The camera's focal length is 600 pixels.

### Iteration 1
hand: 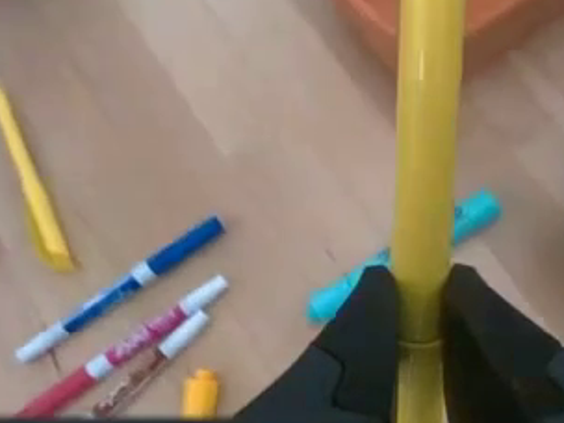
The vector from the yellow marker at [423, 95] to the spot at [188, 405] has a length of 26.6 cm.

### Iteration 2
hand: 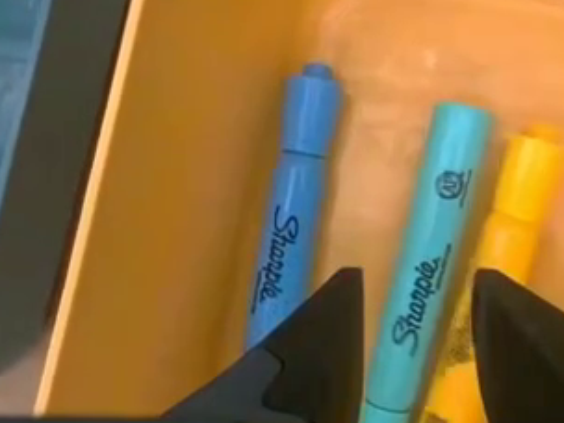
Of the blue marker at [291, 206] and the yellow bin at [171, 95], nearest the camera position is the yellow bin.
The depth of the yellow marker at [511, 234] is 15.9 cm.
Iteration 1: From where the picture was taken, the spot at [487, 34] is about 30.2 cm away.
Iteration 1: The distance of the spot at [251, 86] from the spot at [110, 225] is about 12.1 cm.
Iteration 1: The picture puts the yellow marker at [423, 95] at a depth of 9.1 cm.
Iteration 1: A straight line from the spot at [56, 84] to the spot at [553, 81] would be 31.7 cm long.
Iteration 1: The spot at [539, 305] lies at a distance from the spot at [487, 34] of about 14.8 cm.
